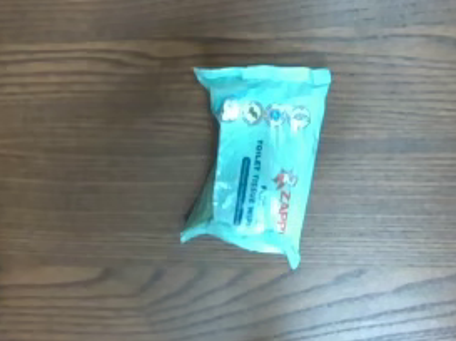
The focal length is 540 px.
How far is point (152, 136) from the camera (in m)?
0.37
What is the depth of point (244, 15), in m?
0.35
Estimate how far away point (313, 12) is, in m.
0.34
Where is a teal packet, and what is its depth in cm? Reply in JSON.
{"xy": [268, 99], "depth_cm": 34.2}
